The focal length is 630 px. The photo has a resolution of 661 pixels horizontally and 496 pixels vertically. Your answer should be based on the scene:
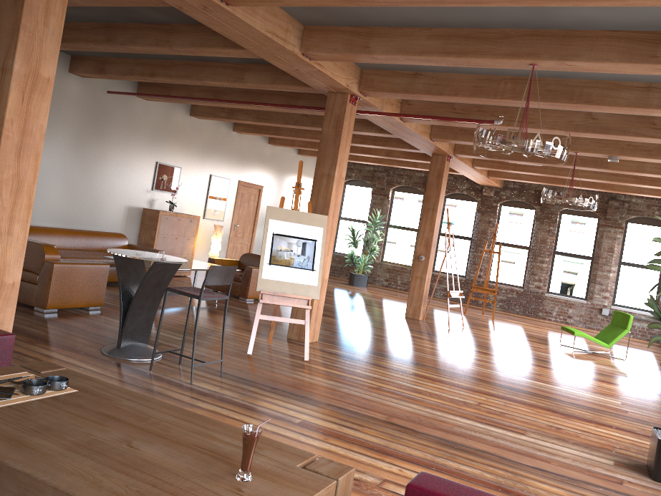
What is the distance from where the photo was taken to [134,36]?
723 centimetres

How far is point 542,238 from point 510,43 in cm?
1082

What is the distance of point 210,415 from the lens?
455 cm

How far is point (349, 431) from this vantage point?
4708 mm

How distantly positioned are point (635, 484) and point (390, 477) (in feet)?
6.34

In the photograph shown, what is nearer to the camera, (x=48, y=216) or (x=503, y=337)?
(x=48, y=216)

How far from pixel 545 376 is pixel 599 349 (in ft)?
13.9

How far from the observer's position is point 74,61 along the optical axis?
969 cm

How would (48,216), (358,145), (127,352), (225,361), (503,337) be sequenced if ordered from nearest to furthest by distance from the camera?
(127,352) < (225,361) < (48,216) < (503,337) < (358,145)

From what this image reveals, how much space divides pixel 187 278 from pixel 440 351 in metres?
5.62

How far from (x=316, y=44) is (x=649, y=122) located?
4.21 m

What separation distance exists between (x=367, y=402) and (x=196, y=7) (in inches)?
144

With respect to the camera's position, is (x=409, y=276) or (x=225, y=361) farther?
(x=409, y=276)

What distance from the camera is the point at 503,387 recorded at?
710cm

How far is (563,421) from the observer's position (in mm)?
6035

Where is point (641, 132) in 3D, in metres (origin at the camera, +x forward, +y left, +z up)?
(7.54, -3.74, 1.39)

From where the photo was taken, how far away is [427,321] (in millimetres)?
11739

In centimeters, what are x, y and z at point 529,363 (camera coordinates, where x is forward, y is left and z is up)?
(901, -282, -163)

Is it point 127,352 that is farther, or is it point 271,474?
point 127,352

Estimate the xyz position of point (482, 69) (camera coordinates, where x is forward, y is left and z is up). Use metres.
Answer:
(6.72, -1.63, 1.92)

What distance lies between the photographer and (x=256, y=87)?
333 inches

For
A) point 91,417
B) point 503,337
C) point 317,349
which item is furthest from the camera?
point 503,337

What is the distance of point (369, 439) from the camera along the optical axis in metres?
4.60
